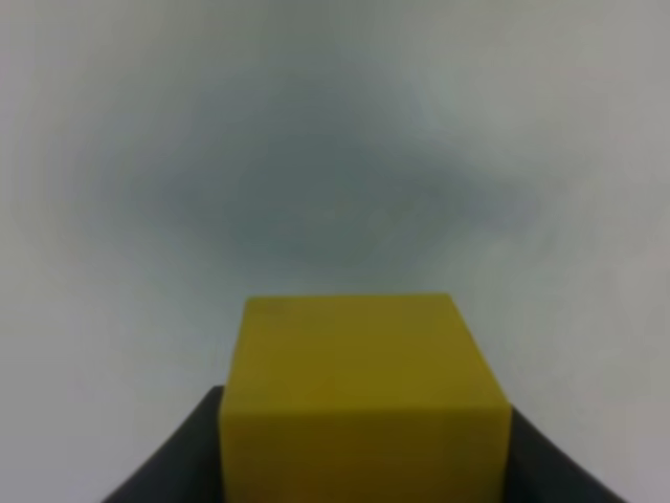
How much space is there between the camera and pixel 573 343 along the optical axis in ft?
0.757

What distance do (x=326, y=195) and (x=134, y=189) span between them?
0.068 m

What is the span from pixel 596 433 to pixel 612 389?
1.9 cm

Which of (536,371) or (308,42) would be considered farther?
(536,371)

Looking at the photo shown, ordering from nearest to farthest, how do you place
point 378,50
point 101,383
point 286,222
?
1. point 378,50
2. point 286,222
3. point 101,383

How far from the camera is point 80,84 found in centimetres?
21.6

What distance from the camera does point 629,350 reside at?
230mm

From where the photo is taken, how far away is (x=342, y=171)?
218mm

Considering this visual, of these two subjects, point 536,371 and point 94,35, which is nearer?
point 94,35

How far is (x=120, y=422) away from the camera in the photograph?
258mm

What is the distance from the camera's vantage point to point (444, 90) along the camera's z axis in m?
0.207

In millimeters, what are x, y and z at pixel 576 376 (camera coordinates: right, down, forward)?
(89, 47, 235)

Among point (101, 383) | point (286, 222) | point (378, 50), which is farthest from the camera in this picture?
point (101, 383)

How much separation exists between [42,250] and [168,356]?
0.198 feet

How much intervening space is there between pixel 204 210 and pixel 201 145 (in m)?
0.023

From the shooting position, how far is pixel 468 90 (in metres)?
0.206

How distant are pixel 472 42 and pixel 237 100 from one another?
0.257ft

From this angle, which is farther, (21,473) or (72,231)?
(21,473)

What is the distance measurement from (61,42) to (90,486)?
0.583ft

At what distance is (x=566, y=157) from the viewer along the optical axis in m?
0.211

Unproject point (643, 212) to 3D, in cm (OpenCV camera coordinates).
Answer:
(10.3, -1.2, 21.4)

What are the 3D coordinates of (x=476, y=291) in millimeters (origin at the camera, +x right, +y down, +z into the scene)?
(51, 16, 228)

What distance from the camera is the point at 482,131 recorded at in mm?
210
